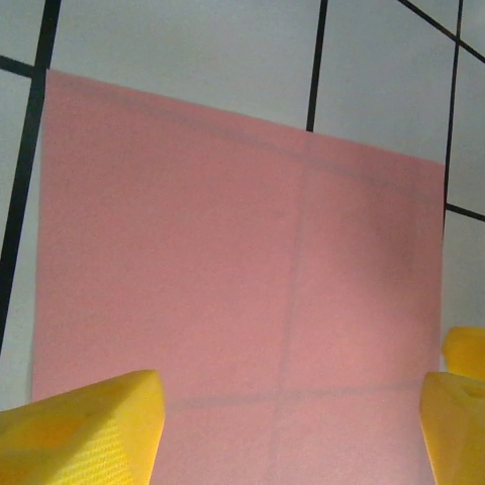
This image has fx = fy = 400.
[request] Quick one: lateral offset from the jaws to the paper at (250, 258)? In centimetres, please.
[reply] Left 1.6 cm
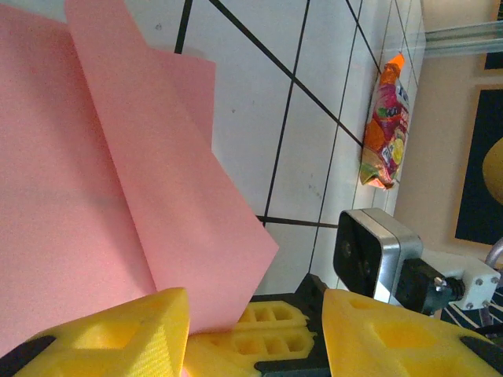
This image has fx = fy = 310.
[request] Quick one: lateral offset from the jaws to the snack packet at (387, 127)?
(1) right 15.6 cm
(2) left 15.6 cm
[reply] 1
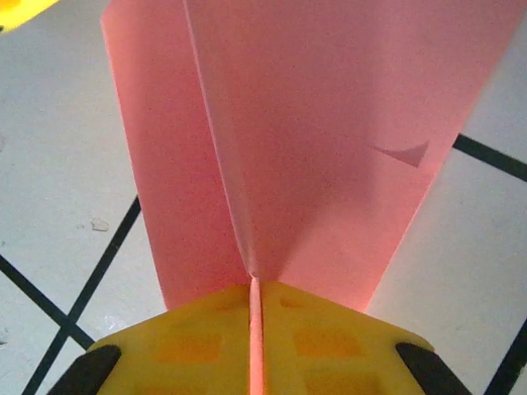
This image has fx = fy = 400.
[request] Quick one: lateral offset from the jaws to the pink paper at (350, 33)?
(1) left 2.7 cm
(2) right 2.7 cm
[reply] 2
